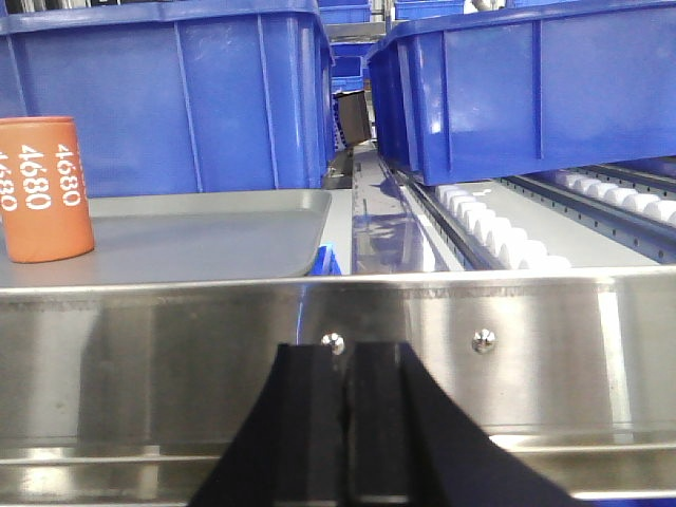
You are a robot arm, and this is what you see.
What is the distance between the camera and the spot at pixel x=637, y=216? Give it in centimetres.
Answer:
Around 46.0 cm.
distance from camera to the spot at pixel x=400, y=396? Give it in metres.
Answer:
It's 0.092 m away.
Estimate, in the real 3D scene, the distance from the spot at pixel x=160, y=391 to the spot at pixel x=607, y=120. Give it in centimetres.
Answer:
Approximately 59.2 cm.
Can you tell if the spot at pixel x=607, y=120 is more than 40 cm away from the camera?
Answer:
Yes.
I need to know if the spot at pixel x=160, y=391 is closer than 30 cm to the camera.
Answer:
Yes.
